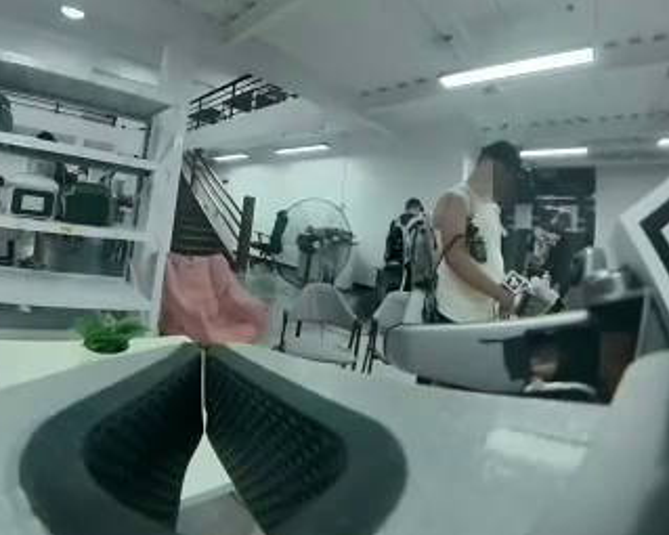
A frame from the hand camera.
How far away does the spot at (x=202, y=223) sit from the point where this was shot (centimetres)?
I'd say 546.2 centimetres.
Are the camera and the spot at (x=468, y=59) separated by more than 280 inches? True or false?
False
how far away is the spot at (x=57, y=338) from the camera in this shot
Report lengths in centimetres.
Close to 162.2 centimetres.
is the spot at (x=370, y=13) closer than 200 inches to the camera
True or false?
True
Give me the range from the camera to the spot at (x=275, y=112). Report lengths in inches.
195.8 inches from the camera.
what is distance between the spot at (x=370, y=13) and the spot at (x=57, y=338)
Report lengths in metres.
3.450 metres or so.
